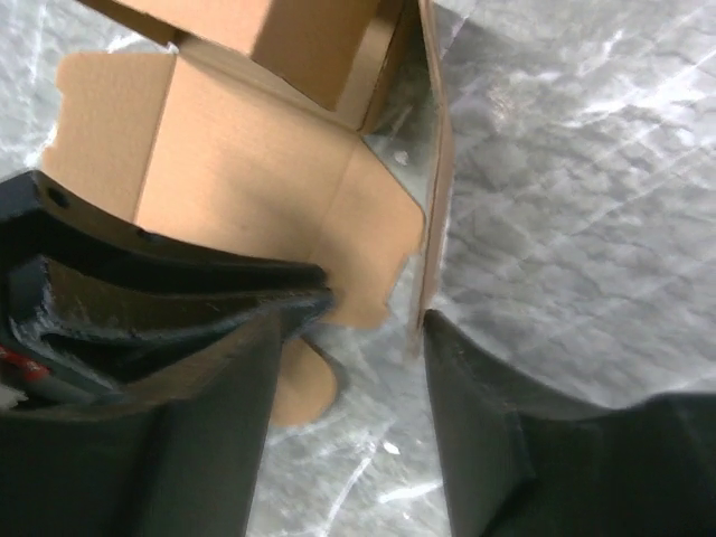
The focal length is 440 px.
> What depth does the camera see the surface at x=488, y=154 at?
18.1 cm
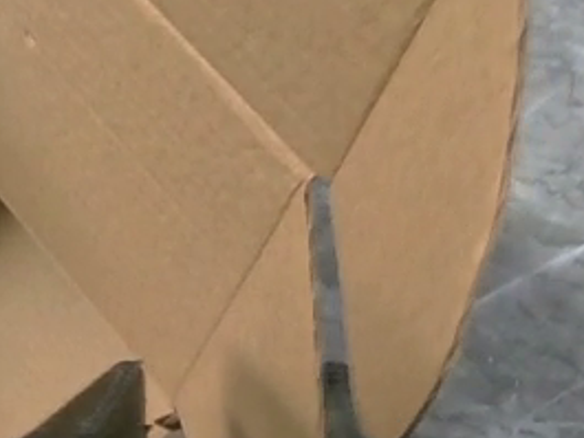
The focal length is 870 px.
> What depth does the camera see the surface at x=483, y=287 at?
25.3 cm
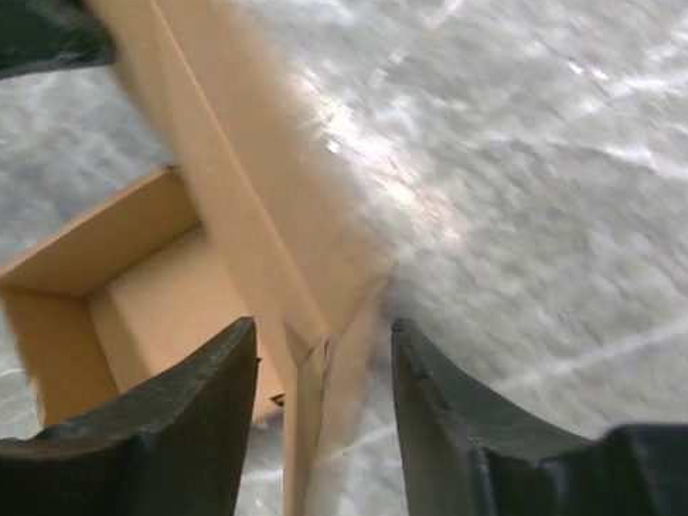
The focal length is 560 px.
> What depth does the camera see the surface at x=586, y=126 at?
25.5 cm
